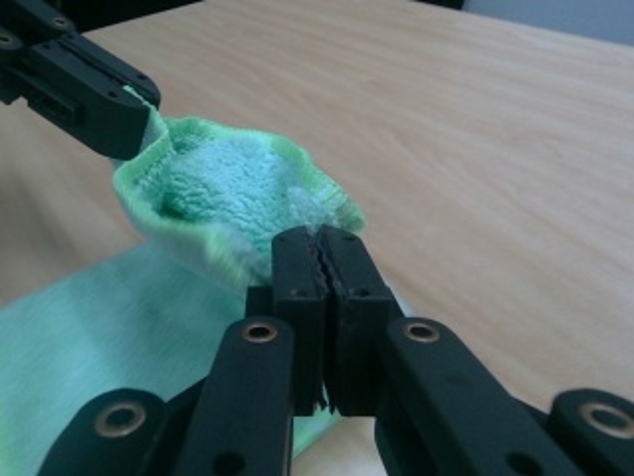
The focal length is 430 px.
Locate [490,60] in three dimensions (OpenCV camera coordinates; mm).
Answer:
(149, -154, 388)

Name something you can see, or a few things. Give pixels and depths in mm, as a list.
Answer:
- cloth (228,199): 119 mm

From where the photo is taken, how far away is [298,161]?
128mm

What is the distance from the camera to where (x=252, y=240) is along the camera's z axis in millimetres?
112

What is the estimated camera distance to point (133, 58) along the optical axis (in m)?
0.406

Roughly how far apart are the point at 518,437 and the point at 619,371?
0.486 feet

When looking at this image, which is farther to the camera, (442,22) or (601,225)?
(442,22)

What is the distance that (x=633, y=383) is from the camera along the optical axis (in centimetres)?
16.6

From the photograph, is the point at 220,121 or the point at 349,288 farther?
the point at 220,121

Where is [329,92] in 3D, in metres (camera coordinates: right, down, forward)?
(0.009, -0.116, 0.346)

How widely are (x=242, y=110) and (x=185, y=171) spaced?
0.712ft

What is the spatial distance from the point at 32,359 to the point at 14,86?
0.106 m

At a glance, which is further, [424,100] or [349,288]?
[424,100]

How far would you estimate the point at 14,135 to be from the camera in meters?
0.298

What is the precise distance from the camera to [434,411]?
5.7 centimetres

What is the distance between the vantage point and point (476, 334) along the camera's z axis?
0.590 feet

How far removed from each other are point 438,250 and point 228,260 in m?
0.134

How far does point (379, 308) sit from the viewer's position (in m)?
0.078
